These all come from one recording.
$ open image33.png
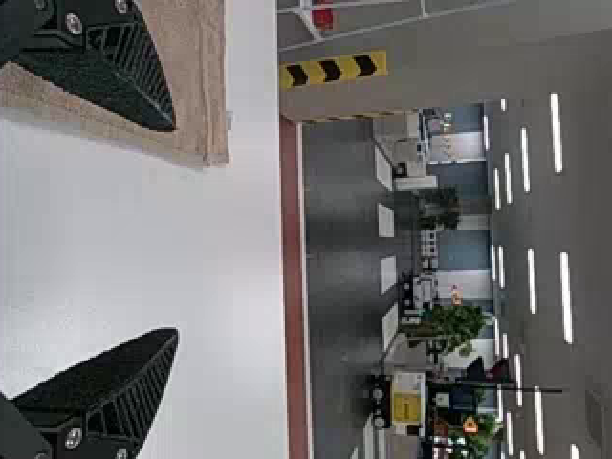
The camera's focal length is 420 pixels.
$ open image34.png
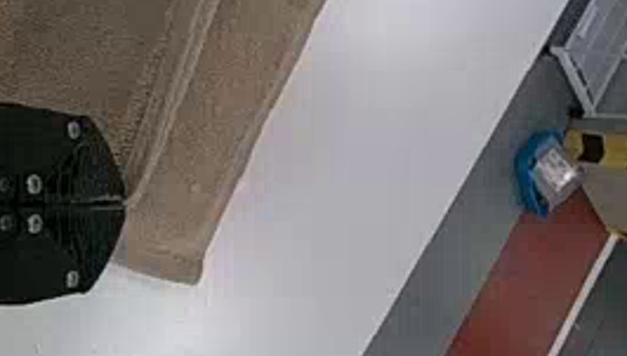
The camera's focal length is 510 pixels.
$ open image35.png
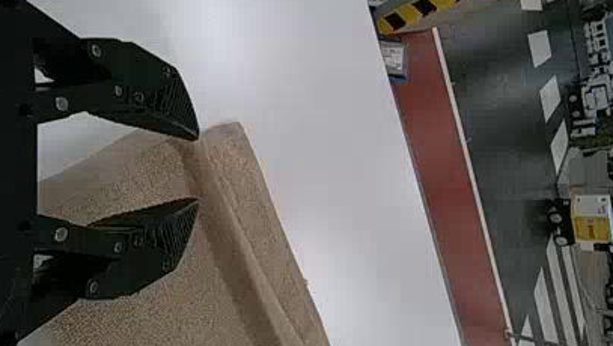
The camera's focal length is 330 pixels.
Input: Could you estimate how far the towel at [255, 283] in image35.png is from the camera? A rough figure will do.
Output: Relative to the camera, the towel at [255, 283] in image35.png sits at a depth of 29 cm.
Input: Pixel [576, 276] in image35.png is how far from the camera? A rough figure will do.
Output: Measured from the camera, pixel [576, 276] in image35.png is 546 cm away.
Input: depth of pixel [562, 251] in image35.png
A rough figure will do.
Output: Pixel [562, 251] in image35.png has a depth from the camera of 502 cm.
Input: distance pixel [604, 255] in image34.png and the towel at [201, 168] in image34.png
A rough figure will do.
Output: The real-world distance between pixel [604, 255] in image34.png and the towel at [201, 168] in image34.png is approximately 295 cm.
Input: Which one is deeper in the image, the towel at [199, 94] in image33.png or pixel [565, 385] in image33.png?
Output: As for pixel [565, 385] in image33.png and the towel at [199, 94] in image33.png, the farther away is pixel [565, 385] in image33.png.
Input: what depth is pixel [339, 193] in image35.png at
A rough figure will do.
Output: The distance from the camera to pixel [339, 193] in image35.png comes out to 38 cm.
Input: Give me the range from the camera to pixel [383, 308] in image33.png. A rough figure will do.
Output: Along the camera's viewing axis, pixel [383, 308] in image33.png is 685 cm out.
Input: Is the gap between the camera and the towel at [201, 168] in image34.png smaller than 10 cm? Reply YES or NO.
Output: NO
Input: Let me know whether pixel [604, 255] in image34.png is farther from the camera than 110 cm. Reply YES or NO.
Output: YES
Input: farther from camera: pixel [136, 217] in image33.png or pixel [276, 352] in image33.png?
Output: Between pixel [276, 352] in image33.png and pixel [136, 217] in image33.png, the one that lies farther from the camera is pixel [276, 352] in image33.png.
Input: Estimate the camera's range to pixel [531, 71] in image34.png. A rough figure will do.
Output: Measured from the camera, pixel [531, 71] in image34.png is 197 cm away.
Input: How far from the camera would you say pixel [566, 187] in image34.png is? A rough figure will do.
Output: From the lens, pixel [566, 187] in image34.png is about 202 cm away.
